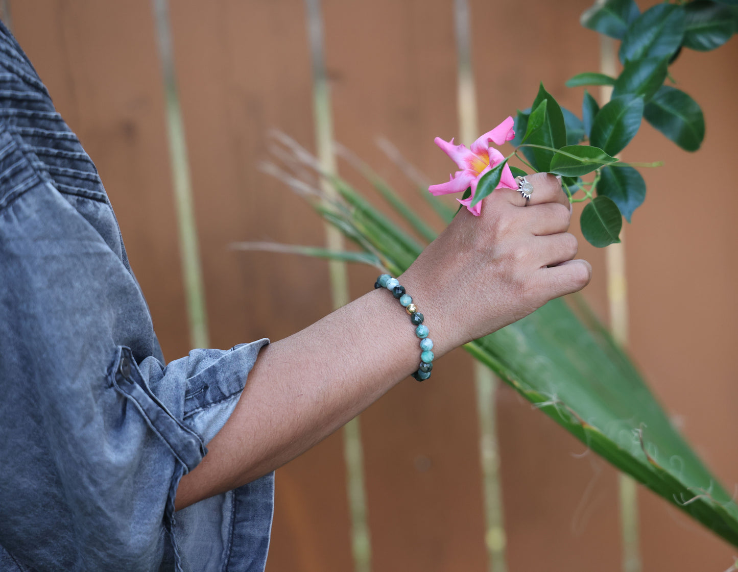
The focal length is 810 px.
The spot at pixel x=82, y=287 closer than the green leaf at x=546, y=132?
Yes

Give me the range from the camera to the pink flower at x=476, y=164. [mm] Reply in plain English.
Around 472 mm.

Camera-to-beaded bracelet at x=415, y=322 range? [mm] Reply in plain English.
Looks like 462 mm.

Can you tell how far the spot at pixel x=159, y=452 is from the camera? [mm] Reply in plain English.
Roughly 417 mm.

